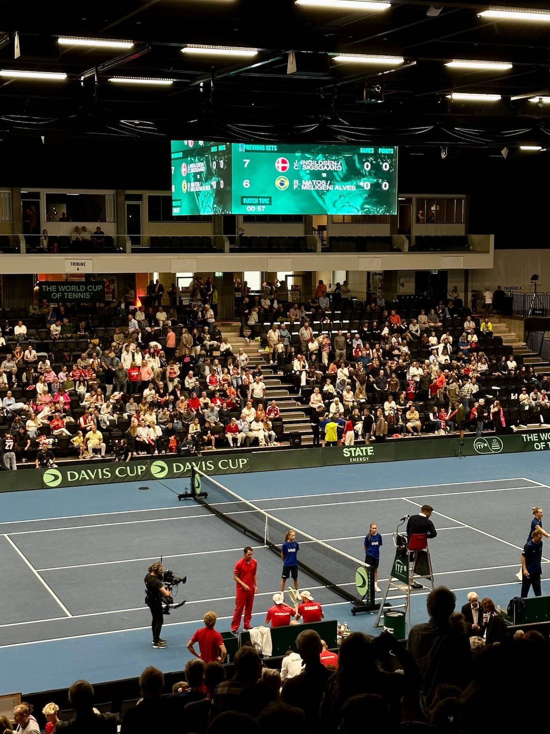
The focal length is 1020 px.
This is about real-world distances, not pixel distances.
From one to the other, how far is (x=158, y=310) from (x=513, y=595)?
74.3 feet

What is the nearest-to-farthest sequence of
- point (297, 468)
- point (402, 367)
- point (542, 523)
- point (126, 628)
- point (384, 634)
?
point (384, 634) < point (126, 628) < point (542, 523) < point (297, 468) < point (402, 367)

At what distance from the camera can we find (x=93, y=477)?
28921 mm

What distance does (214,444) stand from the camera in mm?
31293

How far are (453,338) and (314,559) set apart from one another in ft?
71.9

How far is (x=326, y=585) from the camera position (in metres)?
20.0

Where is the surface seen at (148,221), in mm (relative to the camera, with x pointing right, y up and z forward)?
(-5336, 6125, 43219)

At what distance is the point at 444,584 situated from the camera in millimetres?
19973

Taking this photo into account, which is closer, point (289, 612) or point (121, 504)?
point (289, 612)

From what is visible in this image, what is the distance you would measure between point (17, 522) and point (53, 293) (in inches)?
687

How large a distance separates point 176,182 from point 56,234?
11.4 meters

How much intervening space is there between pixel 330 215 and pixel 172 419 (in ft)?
47.6

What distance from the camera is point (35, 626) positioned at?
1788 centimetres

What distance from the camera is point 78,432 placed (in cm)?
3026

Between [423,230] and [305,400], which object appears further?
[423,230]

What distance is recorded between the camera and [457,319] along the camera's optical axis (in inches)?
1677

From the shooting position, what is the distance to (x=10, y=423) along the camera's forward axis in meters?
29.5

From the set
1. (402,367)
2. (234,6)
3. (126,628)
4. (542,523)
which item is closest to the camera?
(234,6)

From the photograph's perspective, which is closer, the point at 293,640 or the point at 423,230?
the point at 293,640

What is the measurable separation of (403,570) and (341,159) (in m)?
16.5

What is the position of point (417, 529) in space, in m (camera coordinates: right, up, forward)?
(2.58, -2.93, 18.50)

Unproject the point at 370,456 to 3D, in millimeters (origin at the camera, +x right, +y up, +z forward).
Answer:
(3015, -2833, 32298)

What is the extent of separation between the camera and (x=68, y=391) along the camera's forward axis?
104 feet
